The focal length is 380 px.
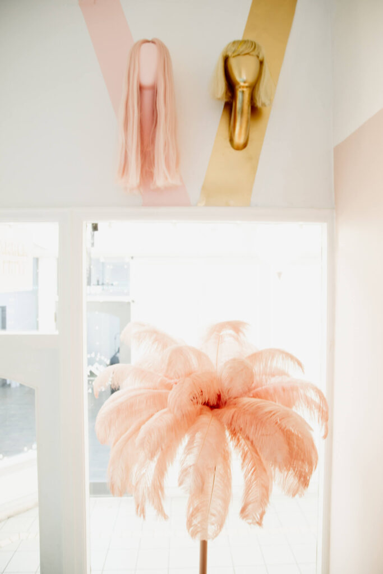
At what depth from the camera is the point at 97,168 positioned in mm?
1741

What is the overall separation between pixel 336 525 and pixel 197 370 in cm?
108

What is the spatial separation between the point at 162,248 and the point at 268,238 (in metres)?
0.52

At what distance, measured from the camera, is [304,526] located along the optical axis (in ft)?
6.21

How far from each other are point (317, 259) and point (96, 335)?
3.75 ft

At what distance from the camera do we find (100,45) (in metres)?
1.72

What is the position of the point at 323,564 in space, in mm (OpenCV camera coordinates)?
(620, 1305, 1796)

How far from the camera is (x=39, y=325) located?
1.85 m

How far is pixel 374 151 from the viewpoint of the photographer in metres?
1.41

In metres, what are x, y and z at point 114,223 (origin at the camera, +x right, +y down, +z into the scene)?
(-0.37, -0.30, 1.82)

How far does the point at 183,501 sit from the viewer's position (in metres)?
1.90

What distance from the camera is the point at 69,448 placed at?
1785mm

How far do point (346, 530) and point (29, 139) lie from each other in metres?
2.22

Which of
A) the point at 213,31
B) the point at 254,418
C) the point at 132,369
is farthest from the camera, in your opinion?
the point at 213,31

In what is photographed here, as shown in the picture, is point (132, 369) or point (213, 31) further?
point (213, 31)

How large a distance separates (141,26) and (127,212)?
33.0 inches

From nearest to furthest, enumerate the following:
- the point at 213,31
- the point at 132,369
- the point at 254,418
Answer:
the point at 254,418 < the point at 132,369 < the point at 213,31

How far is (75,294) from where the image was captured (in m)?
1.78

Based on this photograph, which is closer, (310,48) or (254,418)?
(254,418)

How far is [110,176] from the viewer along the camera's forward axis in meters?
1.74

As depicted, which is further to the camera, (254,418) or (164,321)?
(164,321)

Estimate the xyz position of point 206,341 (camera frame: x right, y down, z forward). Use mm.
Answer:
(57, 205, 1448)

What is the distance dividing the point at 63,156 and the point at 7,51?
54 centimetres
